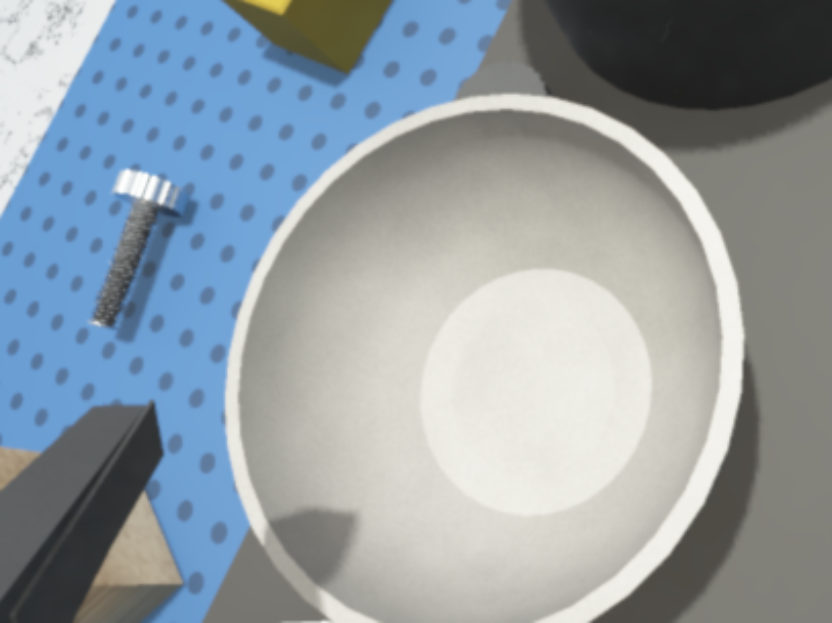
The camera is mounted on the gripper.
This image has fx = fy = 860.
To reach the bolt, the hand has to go left.
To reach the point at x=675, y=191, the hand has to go right.
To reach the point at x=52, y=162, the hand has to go left.
